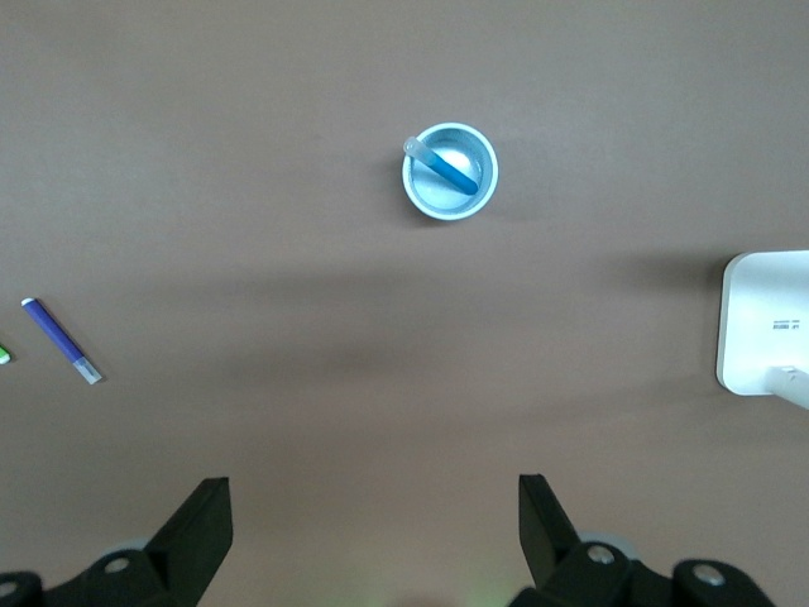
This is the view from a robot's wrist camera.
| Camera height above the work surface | 57.5 centimeters. |
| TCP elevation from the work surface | 42.8 centimeters. |
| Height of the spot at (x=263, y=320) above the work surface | 0.0 centimeters. |
